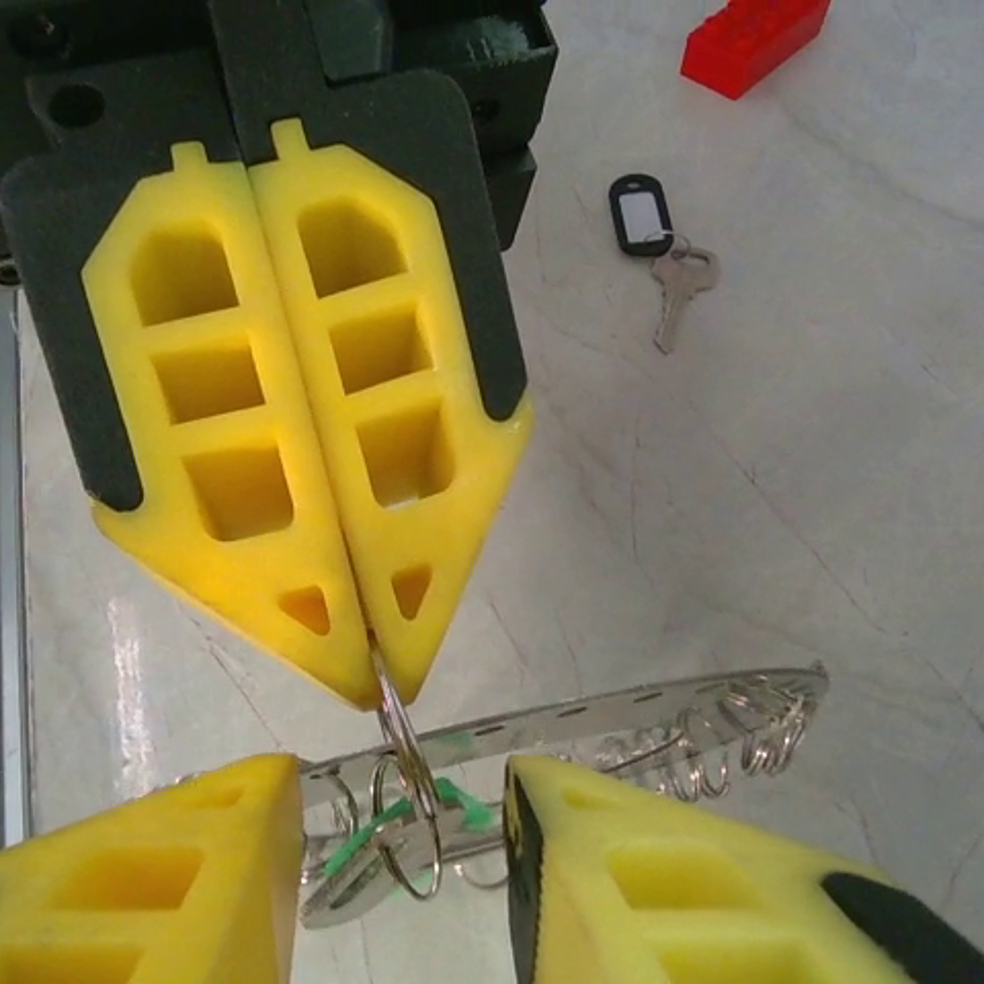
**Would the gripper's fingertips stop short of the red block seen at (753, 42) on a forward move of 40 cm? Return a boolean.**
false

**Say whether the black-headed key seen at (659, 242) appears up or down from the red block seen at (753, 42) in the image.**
down

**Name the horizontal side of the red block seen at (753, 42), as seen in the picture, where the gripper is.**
left

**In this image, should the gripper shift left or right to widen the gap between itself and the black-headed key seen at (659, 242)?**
left

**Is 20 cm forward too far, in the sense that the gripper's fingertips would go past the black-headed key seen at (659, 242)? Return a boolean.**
false

